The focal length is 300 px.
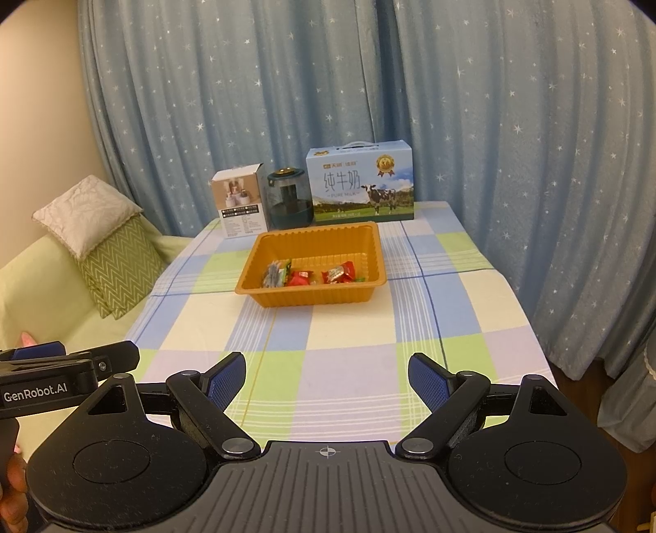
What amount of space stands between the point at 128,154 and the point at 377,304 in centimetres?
154.8

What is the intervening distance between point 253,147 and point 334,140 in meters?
0.32

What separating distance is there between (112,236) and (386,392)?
1372mm

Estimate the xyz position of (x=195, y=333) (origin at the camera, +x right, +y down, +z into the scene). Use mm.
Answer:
(-259, 99, 561)

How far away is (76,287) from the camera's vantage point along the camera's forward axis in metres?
1.10

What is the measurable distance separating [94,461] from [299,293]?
0.52 m

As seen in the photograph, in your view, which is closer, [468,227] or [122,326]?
[468,227]

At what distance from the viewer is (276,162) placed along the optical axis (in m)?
1.10

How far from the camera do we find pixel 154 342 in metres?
0.55

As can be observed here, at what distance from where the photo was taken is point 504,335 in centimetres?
45.2

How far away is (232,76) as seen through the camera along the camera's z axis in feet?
3.03

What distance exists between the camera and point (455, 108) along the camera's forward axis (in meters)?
0.77

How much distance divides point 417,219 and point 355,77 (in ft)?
1.53

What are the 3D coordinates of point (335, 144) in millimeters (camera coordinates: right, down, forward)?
(29, -500, 1028)

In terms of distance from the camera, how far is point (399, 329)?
0.51 meters

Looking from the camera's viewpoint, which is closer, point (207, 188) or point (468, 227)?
point (468, 227)

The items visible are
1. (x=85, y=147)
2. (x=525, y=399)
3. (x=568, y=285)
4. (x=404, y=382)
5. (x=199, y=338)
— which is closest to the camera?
(x=525, y=399)

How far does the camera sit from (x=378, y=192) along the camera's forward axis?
2.594ft

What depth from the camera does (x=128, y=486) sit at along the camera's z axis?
0.126 feet

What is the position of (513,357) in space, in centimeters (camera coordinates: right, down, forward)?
(29.5, 11.6, 41.1)

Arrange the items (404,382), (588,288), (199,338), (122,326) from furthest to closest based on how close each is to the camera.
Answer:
1. (122,326)
2. (588,288)
3. (199,338)
4. (404,382)

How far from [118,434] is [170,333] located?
58.9 cm
